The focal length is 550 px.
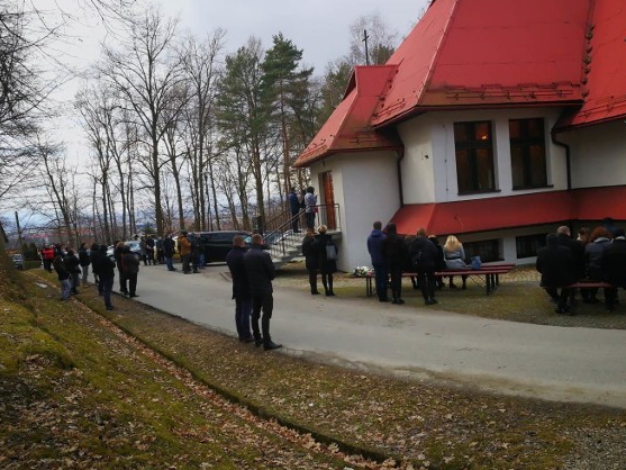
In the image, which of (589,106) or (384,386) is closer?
(384,386)

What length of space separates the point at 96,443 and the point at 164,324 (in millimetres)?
8103

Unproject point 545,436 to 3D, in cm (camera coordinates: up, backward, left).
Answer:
(-196, -528, -226)

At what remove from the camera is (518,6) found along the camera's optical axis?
19158 mm

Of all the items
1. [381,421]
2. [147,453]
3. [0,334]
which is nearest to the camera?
[147,453]

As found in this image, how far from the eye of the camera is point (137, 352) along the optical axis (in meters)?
10.8

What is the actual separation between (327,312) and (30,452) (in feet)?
27.5

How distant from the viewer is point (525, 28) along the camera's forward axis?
18695 millimetres

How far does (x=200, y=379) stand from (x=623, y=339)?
6.57m

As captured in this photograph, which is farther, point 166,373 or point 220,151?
point 220,151

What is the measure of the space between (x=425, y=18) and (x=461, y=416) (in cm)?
1957

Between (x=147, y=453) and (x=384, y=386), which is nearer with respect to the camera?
(x=147, y=453)

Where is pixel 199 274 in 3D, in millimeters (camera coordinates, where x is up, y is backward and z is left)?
(-1670, -22935, 4748)

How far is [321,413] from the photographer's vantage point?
6731mm

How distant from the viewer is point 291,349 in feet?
31.2

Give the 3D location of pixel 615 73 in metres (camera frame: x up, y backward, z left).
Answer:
(4.83, -16.36, -9.05)

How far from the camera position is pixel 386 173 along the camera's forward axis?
64.9ft

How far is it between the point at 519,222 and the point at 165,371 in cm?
1246

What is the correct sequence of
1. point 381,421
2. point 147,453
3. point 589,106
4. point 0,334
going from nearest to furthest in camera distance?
point 147,453 < point 381,421 < point 0,334 < point 589,106

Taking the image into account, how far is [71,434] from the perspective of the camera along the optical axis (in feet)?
16.4

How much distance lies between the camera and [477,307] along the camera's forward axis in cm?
1155

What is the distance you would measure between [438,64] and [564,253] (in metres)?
8.98

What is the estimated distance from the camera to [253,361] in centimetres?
907
